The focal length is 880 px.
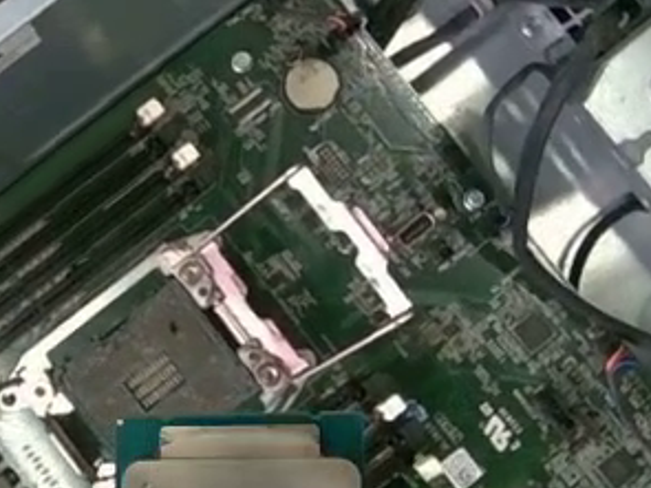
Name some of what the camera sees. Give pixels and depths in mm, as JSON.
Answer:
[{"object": "silvery cpu cover", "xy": [318, 257], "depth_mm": 329}]

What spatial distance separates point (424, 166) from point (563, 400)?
100 millimetres

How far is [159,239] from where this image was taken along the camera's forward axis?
12.61 inches

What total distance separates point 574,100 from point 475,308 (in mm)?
98

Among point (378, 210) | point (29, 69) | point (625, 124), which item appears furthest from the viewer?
point (378, 210)

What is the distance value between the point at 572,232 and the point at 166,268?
0.157 meters

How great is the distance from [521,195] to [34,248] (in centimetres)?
17.2

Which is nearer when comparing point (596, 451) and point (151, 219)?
point (151, 219)

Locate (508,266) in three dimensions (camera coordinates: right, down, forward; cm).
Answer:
(6.7, 0.8, 33.9)

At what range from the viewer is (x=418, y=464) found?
0.313m

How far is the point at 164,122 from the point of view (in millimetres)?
310

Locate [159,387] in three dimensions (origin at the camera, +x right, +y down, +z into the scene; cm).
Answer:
(-6.1, 5.2, 31.6)

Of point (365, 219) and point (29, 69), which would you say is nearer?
point (29, 69)

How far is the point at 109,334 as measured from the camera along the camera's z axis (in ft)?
1.032

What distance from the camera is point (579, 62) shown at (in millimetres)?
271

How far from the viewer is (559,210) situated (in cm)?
35.6

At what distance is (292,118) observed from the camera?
330 millimetres

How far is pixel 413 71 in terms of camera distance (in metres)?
0.351
